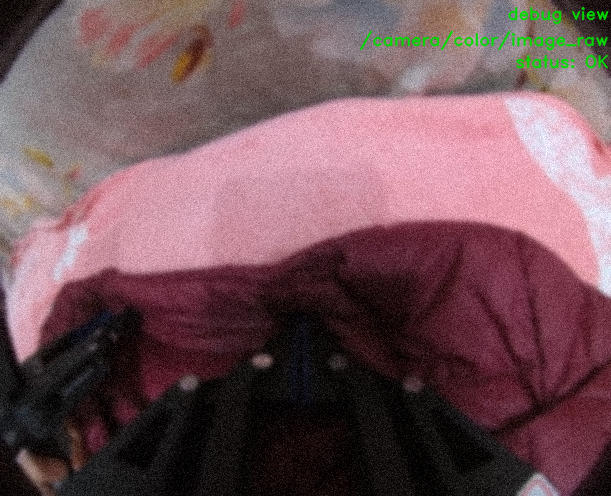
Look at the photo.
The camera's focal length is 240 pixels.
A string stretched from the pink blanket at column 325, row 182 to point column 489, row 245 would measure 8 centimetres.
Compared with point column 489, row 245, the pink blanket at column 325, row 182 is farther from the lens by 5 centimetres.
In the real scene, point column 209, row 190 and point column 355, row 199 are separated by 9 centimetres, point to point.
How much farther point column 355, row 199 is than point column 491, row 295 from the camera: 4 centimetres.
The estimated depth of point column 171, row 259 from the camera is 14 centimetres.
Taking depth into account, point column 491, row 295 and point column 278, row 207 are 10 centimetres apart.
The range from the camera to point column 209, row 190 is 14 centimetres.
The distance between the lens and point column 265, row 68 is 13 centimetres.
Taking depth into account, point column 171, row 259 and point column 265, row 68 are 15 centimetres apart.
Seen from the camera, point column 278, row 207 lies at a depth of 12 centimetres.
